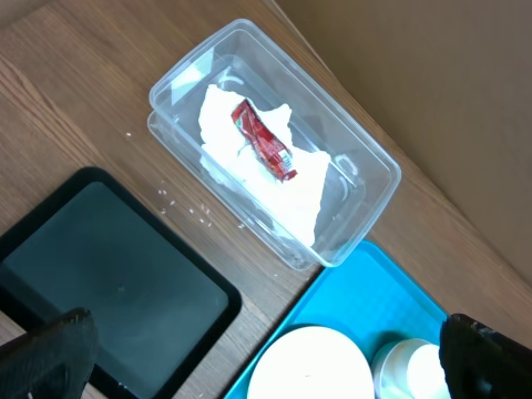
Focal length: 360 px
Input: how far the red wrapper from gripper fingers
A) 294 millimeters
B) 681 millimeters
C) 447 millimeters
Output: C
